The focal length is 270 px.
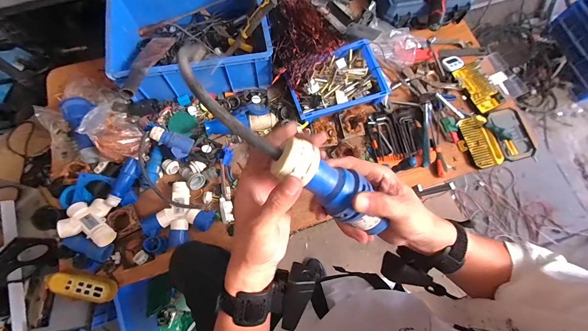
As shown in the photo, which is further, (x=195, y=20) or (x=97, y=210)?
(x=195, y=20)

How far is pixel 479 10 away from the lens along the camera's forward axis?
80.42 inches

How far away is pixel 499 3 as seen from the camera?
2.058 metres

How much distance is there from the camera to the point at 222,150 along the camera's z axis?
896 millimetres

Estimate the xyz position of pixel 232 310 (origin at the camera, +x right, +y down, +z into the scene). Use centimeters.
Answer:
(-6.1, 14.3, 26.8)

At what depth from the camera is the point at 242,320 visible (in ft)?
0.880

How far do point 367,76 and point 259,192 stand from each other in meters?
0.791

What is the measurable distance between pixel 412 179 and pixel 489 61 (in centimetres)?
59.7

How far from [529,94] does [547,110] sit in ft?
0.838

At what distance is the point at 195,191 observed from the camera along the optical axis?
0.848 metres

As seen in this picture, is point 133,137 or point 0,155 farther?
point 0,155

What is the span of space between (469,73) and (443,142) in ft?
1.038

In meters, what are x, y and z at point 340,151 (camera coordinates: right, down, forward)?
(0.153, -0.045, 0.895)

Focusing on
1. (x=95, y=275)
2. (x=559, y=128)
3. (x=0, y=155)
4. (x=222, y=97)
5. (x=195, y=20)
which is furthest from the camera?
(x=559, y=128)

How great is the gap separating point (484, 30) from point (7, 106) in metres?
3.067

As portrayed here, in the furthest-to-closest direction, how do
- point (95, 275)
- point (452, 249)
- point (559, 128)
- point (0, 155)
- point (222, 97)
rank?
point (559, 128), point (0, 155), point (222, 97), point (95, 275), point (452, 249)

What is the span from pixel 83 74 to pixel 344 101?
955mm

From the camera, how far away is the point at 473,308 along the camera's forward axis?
1.150 feet

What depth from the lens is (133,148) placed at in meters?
0.799

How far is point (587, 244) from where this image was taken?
1.723 meters

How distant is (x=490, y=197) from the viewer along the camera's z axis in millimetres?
1745

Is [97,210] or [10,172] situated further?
[10,172]

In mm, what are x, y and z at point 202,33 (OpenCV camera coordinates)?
(-329, -473, 971)
